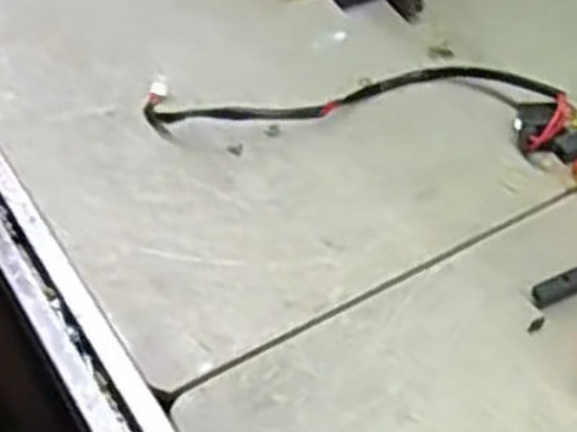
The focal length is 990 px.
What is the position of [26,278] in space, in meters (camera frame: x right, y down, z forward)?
(-0.167, 0.041, 0.646)

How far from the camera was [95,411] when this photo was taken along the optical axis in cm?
56.8

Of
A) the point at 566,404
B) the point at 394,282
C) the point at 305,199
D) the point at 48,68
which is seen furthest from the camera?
the point at 48,68

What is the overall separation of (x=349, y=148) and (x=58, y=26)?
11.44 inches

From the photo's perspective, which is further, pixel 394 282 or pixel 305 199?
pixel 305 199

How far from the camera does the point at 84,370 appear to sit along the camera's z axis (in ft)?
1.928

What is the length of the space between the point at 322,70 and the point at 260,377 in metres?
0.287

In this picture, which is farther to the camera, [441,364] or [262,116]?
[262,116]

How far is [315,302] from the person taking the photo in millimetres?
614

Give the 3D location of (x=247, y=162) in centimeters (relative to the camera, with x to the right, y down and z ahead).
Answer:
(-2.9, -3.8, 71.9)

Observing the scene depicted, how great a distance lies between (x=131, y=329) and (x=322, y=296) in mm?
119

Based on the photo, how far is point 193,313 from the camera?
24.22 inches

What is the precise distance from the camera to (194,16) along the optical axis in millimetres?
840

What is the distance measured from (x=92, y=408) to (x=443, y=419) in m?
0.199

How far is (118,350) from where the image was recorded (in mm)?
605

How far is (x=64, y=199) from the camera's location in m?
0.708

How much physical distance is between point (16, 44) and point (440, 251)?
0.416 metres

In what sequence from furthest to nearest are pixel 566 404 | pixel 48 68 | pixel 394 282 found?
1. pixel 48 68
2. pixel 394 282
3. pixel 566 404

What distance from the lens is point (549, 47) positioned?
2.561 ft

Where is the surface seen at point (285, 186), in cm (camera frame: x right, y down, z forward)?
(-0.2, -2.1, 70.1)

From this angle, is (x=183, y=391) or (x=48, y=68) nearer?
(x=183, y=391)

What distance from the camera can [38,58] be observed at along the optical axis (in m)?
0.828

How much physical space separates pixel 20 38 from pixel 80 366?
0.365 m
